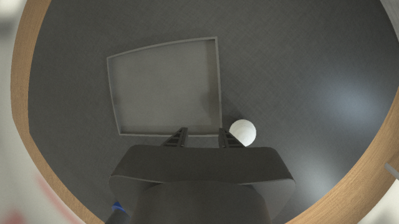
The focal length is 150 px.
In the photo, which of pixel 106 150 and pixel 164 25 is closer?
pixel 164 25

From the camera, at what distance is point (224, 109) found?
0.218 meters

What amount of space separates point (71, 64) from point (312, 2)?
1.672 feet

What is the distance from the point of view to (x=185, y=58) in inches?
7.96

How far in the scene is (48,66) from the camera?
24.9cm

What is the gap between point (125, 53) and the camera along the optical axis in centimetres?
20.4

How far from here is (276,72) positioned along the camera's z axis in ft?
0.628

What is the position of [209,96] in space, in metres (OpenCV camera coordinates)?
(0.014, -0.022, 0.213)

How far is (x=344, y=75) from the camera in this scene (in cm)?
16.8

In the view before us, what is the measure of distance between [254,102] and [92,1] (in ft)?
1.270

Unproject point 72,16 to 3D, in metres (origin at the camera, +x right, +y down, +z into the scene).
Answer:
(-0.310, -0.234, 0.201)

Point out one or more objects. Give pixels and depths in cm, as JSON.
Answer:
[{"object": "tray", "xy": [167, 89], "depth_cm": 21.8}, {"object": "ball", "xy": [244, 131], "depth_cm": 18.5}]

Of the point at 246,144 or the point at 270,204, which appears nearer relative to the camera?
the point at 270,204

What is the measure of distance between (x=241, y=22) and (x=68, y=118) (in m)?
0.451

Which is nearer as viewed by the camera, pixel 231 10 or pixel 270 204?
pixel 270 204

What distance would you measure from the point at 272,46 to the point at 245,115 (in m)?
0.116

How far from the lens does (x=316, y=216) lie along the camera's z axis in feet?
3.479

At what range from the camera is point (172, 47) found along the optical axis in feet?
0.655
